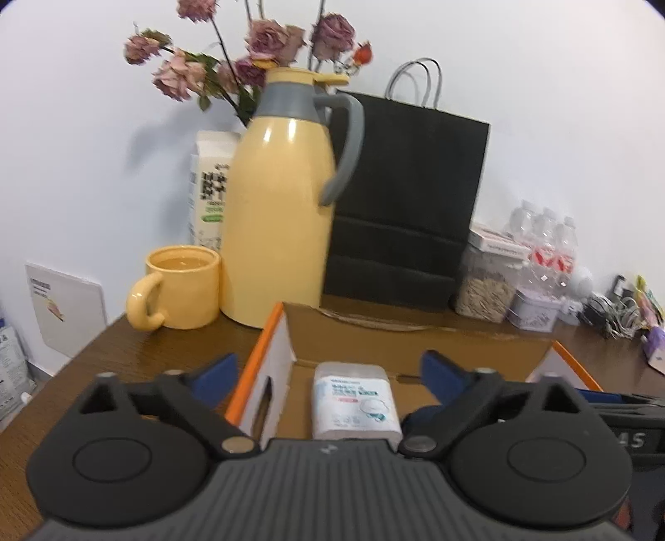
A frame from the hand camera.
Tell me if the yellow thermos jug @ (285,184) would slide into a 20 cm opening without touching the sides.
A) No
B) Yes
B)
